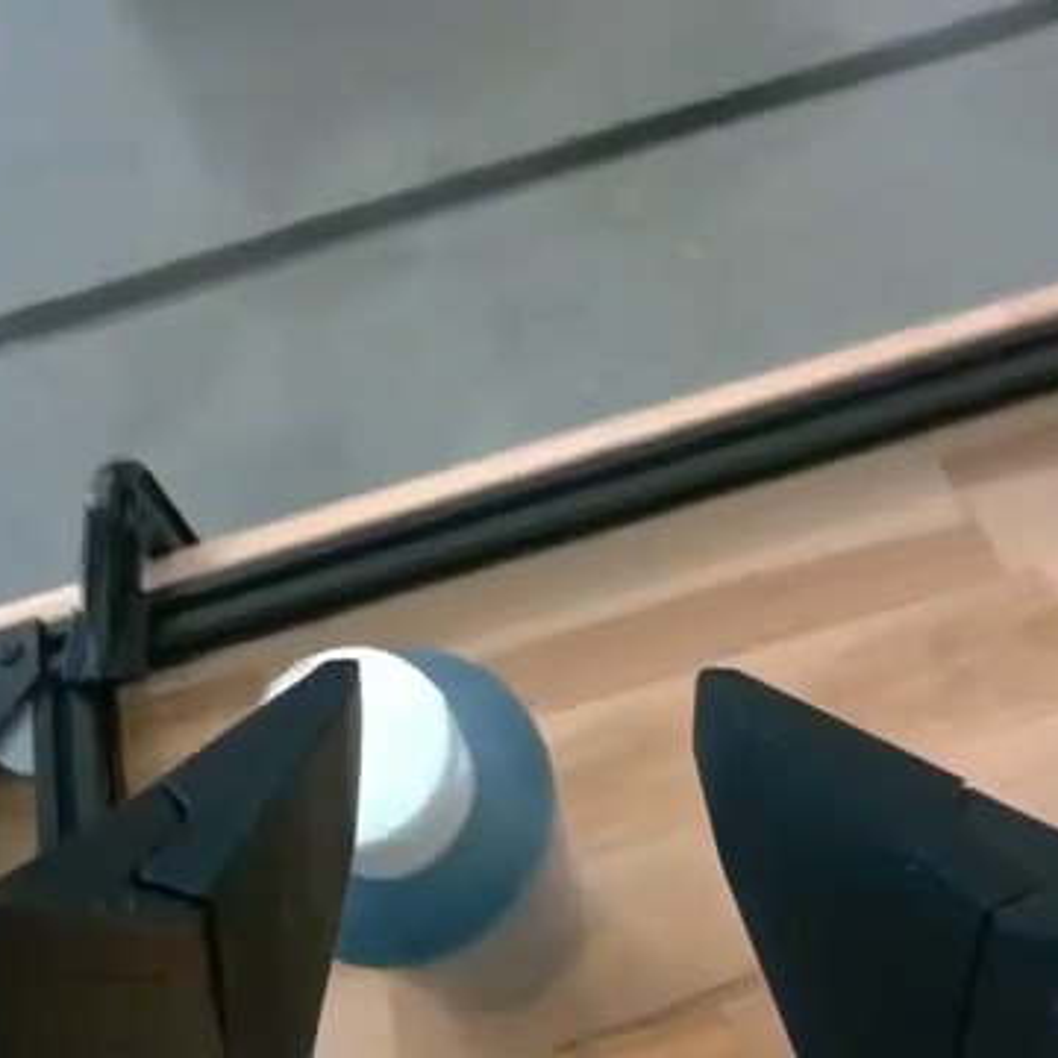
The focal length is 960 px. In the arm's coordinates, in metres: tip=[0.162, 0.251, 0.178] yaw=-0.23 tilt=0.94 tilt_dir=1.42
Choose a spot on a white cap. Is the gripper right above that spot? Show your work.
White cap: at (418, 768)
Going straight down, the gripper lands at: (544, 838)
Gap right in the picture ≈ -0.015 m
Gap up in the picture ≈ -0.001 m
Picture right, in the arm's axes = (cos(yaw), sin(yaw)) = (cos(-0.23), sin(-0.23)) = (0.974, -0.228)
Picture up, in the arm's axes = (-sin(yaw), cos(yaw)) = (0.228, 0.974)
Move = gap right × picture right + gap up × picture up = -0.015 × (0.974, -0.228) + (-0.001) × (0.228, 0.974) = (-0.015, 0.002) m
Goal = tip + move = (0.162, 0.251) + (-0.015, 0.002) = (0.147, 0.253) m
Length of the move = √((-0.015)² + 0.002²) = 0.015 m
Lined up (within 0.02 m)? 0.015 < 0.02, so yes
